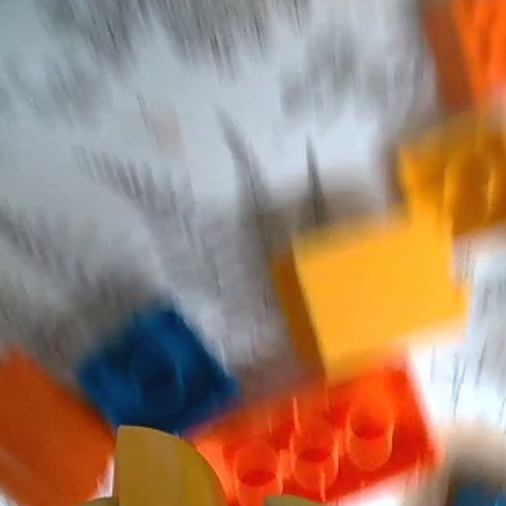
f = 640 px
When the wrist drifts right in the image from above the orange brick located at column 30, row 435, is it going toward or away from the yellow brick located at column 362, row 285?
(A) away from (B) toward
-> B
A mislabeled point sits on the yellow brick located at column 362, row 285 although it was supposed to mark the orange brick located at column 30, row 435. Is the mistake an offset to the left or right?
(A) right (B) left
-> A
